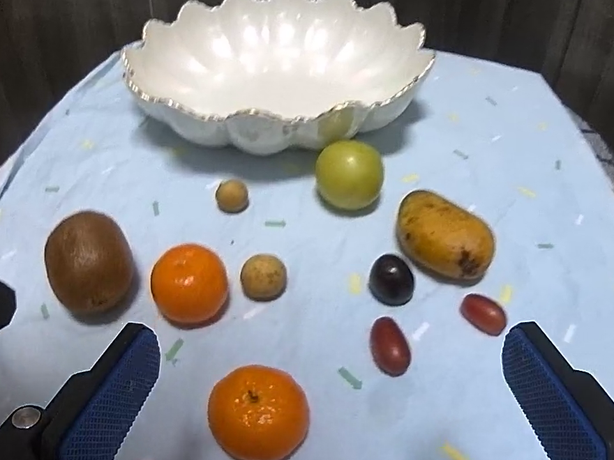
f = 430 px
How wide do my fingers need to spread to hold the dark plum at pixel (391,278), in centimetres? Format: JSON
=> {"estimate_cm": 2.6}
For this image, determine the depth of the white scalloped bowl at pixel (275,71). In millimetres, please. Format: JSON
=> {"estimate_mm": 444}
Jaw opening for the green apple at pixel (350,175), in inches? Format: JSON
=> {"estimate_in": 1.9}
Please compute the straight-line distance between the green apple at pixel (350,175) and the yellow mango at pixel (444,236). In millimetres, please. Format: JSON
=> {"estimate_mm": 74}
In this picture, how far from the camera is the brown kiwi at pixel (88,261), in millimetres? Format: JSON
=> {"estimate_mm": 206}
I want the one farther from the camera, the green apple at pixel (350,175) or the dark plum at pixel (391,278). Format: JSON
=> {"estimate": "green apple"}
